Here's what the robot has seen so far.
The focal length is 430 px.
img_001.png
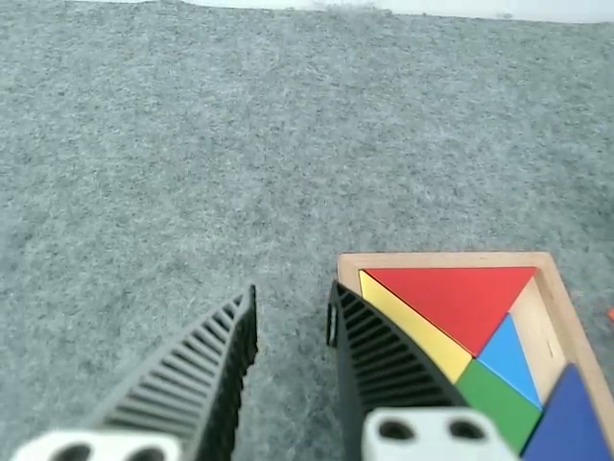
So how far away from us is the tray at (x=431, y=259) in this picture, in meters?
0.237
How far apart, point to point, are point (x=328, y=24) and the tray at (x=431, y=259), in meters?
0.251
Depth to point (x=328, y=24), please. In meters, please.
0.383
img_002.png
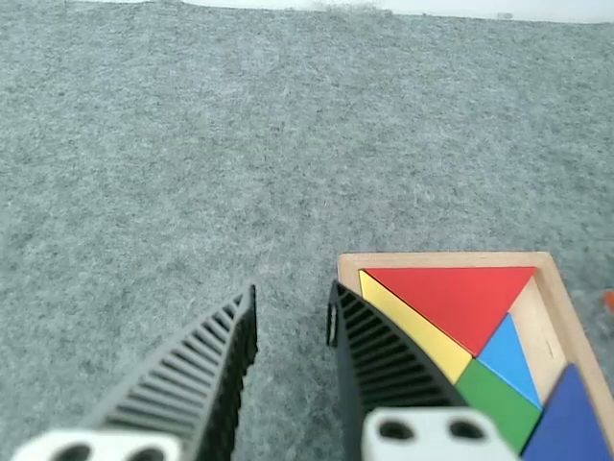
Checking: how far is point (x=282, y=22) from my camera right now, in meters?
0.381
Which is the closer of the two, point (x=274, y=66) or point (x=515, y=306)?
point (x=515, y=306)
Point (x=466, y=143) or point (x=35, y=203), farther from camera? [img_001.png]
point (x=466, y=143)
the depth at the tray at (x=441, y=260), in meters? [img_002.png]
0.237
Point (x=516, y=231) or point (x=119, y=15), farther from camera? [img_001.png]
point (x=119, y=15)
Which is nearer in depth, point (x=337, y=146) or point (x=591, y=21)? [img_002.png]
point (x=337, y=146)
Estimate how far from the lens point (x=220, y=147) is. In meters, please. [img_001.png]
0.289
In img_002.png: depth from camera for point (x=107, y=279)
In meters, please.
0.227
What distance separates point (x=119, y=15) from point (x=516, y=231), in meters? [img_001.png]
0.361
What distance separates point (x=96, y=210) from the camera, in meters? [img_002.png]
0.253
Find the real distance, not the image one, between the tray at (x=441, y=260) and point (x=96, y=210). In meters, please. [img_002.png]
0.199
